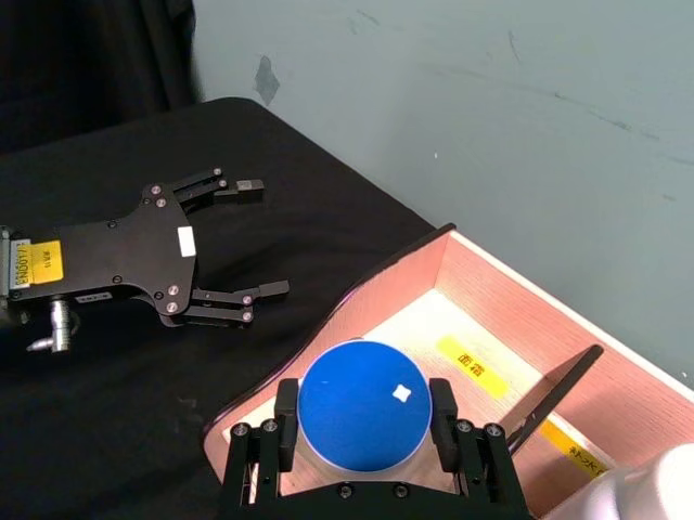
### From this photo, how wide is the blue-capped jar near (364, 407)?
Approx. 1.8 in

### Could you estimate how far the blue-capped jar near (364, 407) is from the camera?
Approx. 5.8 in

